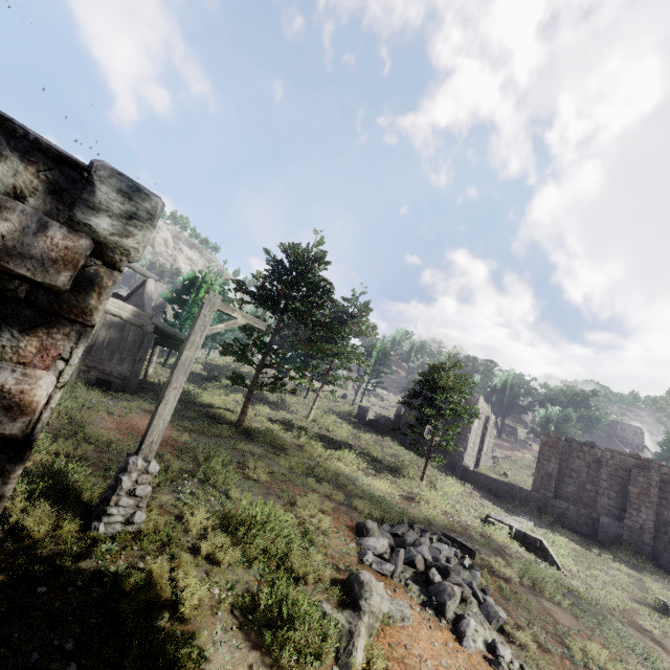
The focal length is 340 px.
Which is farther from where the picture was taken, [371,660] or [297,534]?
[297,534]

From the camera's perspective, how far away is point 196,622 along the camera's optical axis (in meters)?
4.79

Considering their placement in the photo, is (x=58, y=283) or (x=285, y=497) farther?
(x=285, y=497)

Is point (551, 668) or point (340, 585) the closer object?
point (340, 585)

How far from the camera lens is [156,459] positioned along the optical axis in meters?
10.3

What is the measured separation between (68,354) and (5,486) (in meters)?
0.80

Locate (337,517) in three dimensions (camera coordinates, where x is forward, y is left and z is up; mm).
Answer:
(10289, -80, -5611)

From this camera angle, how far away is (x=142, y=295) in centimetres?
2036

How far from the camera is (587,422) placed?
187 feet

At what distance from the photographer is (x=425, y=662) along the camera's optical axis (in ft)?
18.8

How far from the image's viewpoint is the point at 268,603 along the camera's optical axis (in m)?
5.41

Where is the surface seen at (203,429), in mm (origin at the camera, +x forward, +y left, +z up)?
(14125, 5540, -3995)

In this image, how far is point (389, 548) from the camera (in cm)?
980

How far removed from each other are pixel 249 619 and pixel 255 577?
37.5 inches

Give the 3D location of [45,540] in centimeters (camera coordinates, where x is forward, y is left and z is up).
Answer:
(552, 477, -339)

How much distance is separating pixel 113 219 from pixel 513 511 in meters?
26.8

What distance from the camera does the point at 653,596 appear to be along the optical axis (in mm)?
14312

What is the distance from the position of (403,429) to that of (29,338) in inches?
1197

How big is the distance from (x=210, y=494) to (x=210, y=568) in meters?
2.97

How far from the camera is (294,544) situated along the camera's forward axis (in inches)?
290

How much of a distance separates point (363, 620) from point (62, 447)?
8179 mm

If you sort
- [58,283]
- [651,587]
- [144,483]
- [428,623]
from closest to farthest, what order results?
[58,283] < [144,483] < [428,623] < [651,587]

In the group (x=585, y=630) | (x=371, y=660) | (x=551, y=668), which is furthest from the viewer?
(x=585, y=630)
